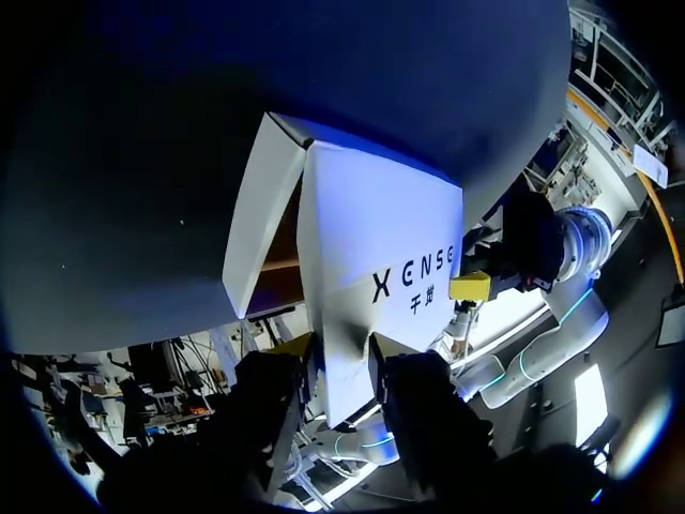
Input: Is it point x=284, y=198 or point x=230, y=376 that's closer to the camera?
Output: point x=284, y=198
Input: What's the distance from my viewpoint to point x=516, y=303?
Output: roughly 350.1 centimetres
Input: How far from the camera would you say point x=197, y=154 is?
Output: roughly 8.7 centimetres
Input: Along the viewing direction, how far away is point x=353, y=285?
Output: roughly 11.1 centimetres
